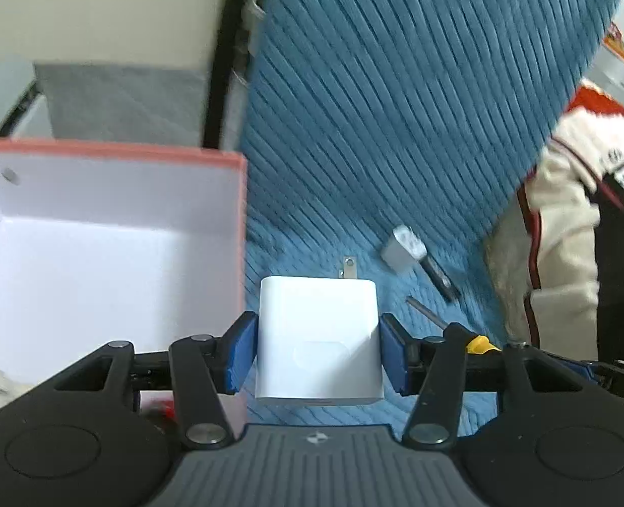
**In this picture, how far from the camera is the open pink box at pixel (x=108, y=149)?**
31.3 cm.

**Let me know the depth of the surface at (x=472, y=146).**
39.5 cm.

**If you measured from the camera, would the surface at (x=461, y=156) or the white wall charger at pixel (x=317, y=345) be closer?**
The white wall charger at pixel (x=317, y=345).

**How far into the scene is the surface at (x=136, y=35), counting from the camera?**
27.8 cm.

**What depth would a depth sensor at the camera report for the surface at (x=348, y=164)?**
39.2 cm.

